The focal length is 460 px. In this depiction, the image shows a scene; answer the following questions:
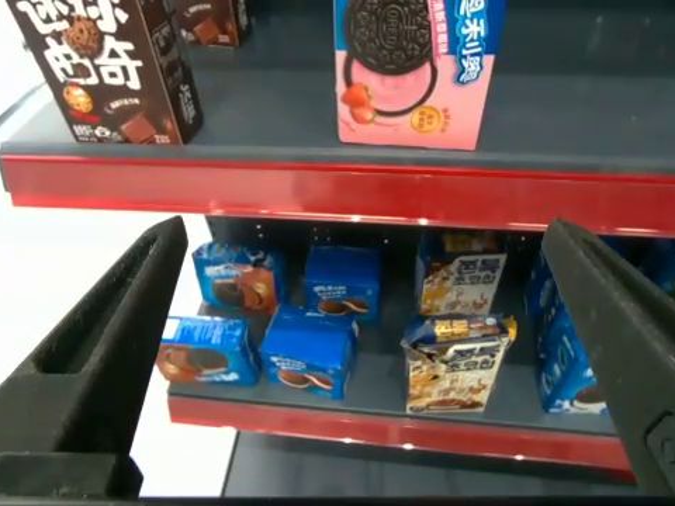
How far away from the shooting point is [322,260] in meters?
0.669

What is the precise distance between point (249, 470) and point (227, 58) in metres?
0.823

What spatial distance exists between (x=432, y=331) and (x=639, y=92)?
0.288 metres

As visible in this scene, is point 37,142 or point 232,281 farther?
point 232,281

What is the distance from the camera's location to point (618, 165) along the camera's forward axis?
0.972 ft

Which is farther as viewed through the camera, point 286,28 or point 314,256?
point 314,256

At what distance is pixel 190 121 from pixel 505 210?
8.98 inches

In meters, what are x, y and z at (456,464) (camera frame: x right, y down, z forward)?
(0.241, 0.429, 0.926)

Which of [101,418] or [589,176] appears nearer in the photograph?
[101,418]

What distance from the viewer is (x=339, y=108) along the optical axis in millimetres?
303

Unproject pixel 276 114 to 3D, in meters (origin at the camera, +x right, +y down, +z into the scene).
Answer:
(-0.047, -0.106, 0.351)

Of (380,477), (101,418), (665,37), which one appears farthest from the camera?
(380,477)

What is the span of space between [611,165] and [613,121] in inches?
2.07

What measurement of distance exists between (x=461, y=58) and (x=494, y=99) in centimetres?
9.6

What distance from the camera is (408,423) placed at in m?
0.589

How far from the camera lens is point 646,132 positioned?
318 mm

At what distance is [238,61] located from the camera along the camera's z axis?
42.0 cm

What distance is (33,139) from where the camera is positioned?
337 millimetres

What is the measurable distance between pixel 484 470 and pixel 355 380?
47.9cm

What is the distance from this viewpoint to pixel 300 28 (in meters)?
0.463

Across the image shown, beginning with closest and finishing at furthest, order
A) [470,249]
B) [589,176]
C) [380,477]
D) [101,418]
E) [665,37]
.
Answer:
[101,418], [589,176], [665,37], [470,249], [380,477]

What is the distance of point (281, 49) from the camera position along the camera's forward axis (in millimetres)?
432

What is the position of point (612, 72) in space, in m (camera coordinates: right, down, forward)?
(0.224, -0.147, 0.377)
